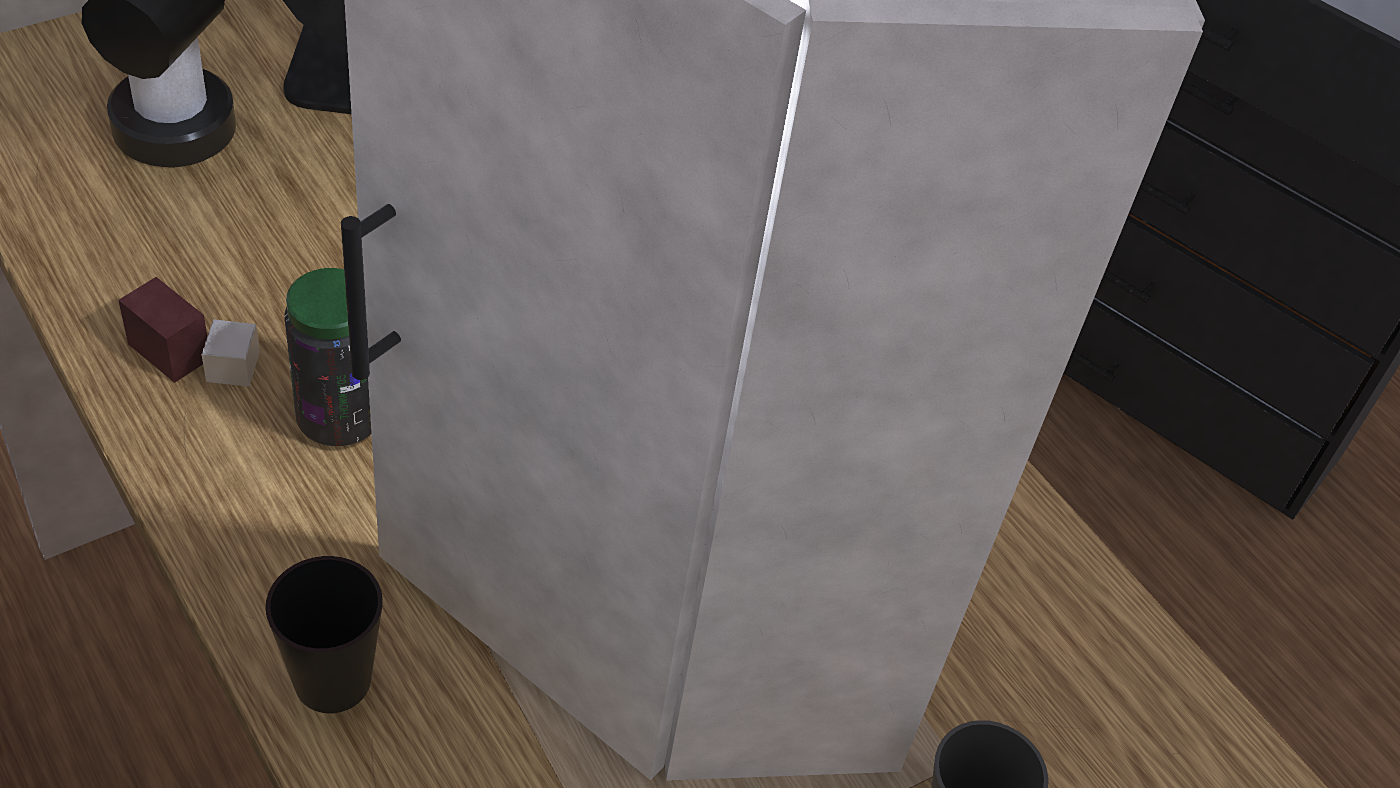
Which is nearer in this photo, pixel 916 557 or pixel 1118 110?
pixel 1118 110

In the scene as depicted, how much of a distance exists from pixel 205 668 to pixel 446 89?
1.39 metres

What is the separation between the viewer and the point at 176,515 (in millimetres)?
1271

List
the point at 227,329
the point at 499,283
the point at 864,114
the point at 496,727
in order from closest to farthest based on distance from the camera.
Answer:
the point at 864,114 < the point at 499,283 < the point at 496,727 < the point at 227,329

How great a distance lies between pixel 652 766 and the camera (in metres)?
1.15

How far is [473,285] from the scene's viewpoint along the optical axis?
95.5 cm

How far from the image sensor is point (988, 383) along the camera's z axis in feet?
2.86

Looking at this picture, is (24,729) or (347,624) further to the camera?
(24,729)

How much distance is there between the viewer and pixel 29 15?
1601 mm

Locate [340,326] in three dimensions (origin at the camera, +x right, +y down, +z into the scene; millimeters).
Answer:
(-257, -48, 1222)

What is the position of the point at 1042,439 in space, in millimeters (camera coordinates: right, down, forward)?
(492, 65, 2457)

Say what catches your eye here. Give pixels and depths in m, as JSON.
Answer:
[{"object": "cup", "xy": [326, 619], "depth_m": 1.185}]

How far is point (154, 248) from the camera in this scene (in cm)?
144.2

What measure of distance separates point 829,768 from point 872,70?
61.5 centimetres

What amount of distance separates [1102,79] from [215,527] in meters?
0.79

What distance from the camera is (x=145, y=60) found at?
1.42 metres

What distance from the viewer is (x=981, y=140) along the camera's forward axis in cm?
74.3

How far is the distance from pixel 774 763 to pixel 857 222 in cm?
51.3
